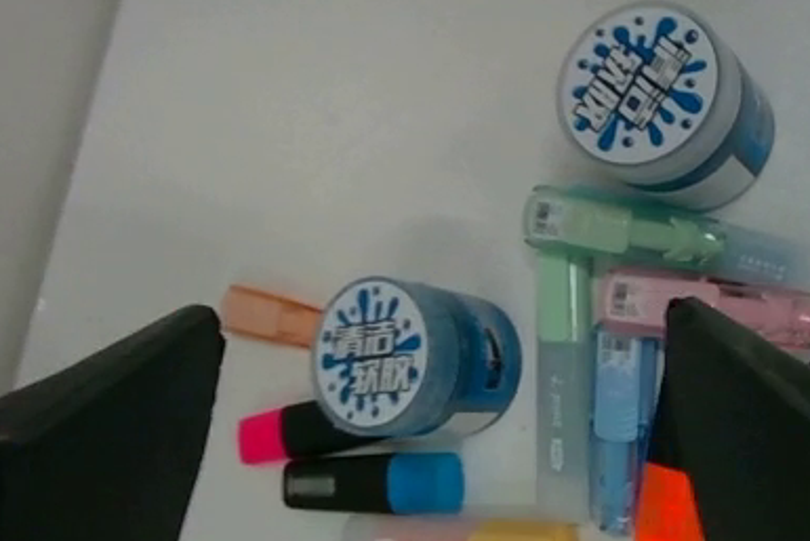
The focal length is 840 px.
[request] the orange pen at (x=253, y=312) or the blue-splashed lid at (x=638, y=85) nearer to camera
Reply in plain English.
[reply] The blue-splashed lid is in front.
[request] Find the true width of the blue-capped black marker at (x=417, y=481). A rough figure will do. Reply in plain English.
[reply] 26 millimetres, roughly.
[request] I need the actual distance from the blue-capped black marker at (x=417, y=481) to the blue-splashed lid at (x=638, y=85), not the on-screen one. A rough figure will do. Reply in plain English.
[reply] roughly 202 millimetres
